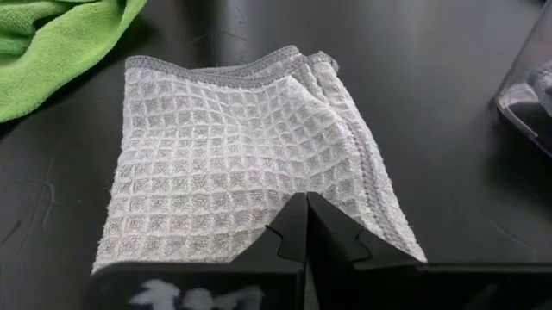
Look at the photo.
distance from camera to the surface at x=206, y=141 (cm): 13
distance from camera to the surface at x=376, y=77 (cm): 17
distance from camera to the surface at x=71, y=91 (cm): 15
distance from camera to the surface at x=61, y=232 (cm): 10
